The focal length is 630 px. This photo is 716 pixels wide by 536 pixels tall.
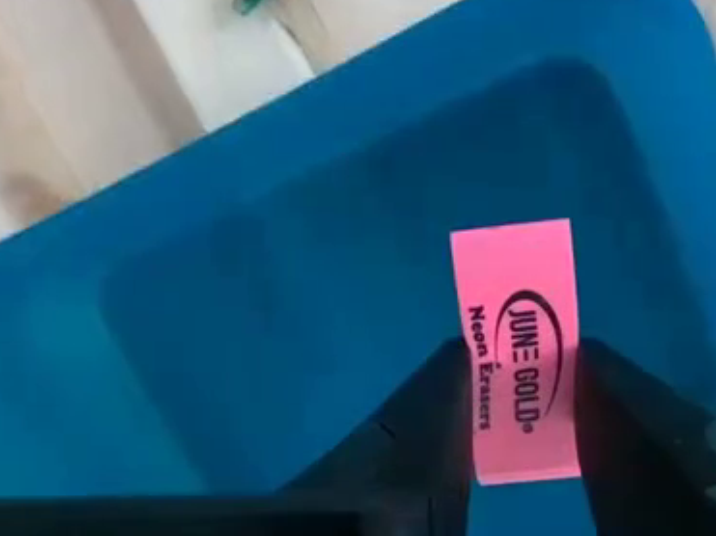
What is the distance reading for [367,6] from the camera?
6.12 inches

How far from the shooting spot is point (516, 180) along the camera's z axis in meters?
0.154

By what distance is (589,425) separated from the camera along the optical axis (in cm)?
8.6

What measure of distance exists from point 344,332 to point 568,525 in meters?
0.088

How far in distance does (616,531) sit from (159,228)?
0.508 ft

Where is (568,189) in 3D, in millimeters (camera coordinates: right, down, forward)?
(53, -20, 151)

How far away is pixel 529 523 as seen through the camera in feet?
0.603

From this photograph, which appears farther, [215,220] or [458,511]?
[215,220]

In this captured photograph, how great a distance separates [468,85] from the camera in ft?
0.496

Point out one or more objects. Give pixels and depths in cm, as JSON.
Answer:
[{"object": "pink eraser", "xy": [520, 353], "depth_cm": 9.6}, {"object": "dark teal bin", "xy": [188, 295], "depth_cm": 19.9}]

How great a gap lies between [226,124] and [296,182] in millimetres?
24

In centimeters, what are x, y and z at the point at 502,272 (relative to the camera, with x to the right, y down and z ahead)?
(2.2, 0.1, 9.4)

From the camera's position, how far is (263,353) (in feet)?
0.643

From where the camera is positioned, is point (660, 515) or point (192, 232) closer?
point (660, 515)

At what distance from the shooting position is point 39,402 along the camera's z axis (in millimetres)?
231

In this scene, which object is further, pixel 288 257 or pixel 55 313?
pixel 55 313

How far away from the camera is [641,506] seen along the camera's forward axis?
6.8 centimetres

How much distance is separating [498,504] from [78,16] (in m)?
0.183
